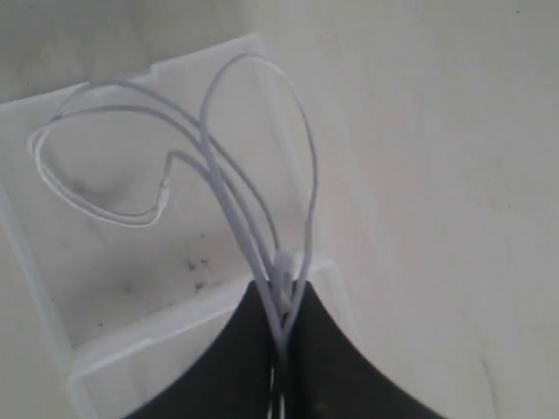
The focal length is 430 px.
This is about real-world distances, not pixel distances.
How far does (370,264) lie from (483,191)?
0.072 meters

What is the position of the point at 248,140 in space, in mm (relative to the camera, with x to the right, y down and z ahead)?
(-13, -22, 184)

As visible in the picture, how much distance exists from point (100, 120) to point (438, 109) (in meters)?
0.154

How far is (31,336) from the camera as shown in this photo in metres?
0.162

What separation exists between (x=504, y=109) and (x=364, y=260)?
10.9 centimetres

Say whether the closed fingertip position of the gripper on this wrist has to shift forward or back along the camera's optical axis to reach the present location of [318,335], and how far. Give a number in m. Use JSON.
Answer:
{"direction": "back", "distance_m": 0.033}

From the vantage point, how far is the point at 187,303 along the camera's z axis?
17.6 centimetres

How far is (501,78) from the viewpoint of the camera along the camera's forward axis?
0.730 ft

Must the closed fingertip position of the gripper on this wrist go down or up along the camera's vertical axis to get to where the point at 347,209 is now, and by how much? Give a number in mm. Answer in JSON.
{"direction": "up", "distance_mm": 24}

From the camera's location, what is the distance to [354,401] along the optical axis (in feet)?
0.212

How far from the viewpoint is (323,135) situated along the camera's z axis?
0.195 metres

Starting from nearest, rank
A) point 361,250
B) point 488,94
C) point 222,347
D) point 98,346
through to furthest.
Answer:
point 222,347 → point 98,346 → point 361,250 → point 488,94

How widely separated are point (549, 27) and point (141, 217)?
23.0 cm

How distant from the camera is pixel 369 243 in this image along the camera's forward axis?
0.200m

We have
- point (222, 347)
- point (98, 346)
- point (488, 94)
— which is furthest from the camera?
point (488, 94)

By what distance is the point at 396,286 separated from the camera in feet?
0.669

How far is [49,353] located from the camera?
0.163 m

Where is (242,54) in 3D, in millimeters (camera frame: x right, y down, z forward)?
(-15, -59, 184)

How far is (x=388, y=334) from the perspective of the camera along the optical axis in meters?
0.202

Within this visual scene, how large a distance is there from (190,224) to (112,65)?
0.230ft

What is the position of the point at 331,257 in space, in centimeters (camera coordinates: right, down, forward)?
(2.4, 2.9, 19.4)

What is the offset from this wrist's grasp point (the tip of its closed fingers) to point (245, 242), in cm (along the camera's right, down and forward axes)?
(-1.3, -1.1, 6.3)

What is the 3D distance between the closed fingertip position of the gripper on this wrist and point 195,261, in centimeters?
6.6

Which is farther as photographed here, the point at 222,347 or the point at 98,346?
the point at 98,346

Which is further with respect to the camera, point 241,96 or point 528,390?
point 528,390

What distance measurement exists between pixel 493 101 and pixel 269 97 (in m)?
0.118

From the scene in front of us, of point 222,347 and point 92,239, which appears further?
point 92,239
